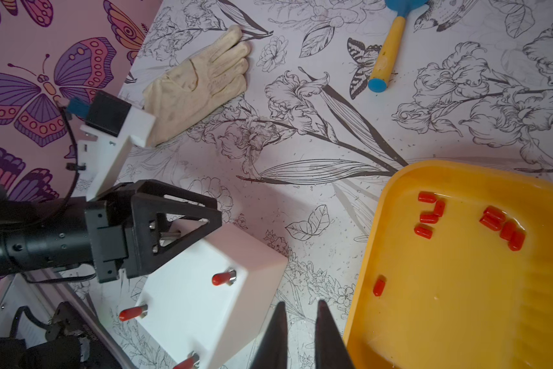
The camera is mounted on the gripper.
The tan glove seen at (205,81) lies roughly 43.4 cm from the fingertips.
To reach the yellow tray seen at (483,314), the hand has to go right.
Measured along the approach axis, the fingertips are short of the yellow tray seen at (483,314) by 8.8 cm.
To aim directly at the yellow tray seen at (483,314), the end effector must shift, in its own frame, down.
